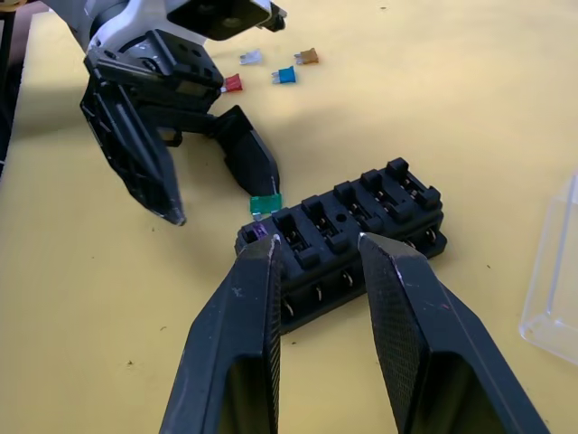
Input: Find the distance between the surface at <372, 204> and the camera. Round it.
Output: Around 0.17 m.
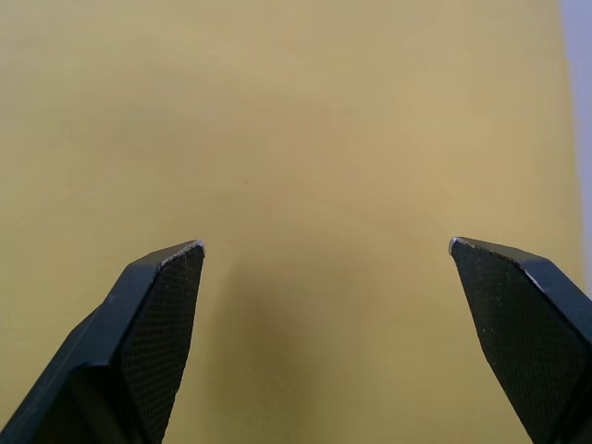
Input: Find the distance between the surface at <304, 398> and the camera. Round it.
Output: Around 0.09 m.
